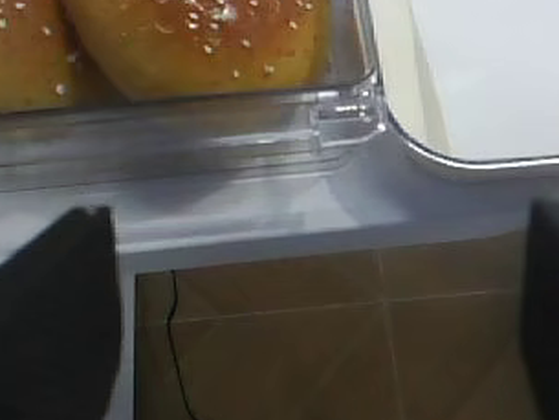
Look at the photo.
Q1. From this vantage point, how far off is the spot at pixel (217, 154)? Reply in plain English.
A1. Relative to the camera, the spot at pixel (217, 154) sits at a depth of 28.0 cm.

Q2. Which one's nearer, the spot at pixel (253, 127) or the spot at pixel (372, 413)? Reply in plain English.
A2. Of the spot at pixel (253, 127) and the spot at pixel (372, 413), nearest the camera position is the spot at pixel (253, 127).

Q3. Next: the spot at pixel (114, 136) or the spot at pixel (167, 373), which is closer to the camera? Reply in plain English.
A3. Of the spot at pixel (114, 136) and the spot at pixel (167, 373), the lower depth value goes to the spot at pixel (114, 136).

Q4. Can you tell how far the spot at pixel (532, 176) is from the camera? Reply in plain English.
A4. From the viewpoint of this photo, the spot at pixel (532, 176) is 27.8 cm away.

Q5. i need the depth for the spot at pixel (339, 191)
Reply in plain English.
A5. In camera coordinates, the spot at pixel (339, 191) has a depth of 29.2 cm.

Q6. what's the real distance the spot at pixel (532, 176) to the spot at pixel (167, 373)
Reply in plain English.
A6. A straight line from the spot at pixel (532, 176) to the spot at pixel (167, 373) would be 94.4 cm long.

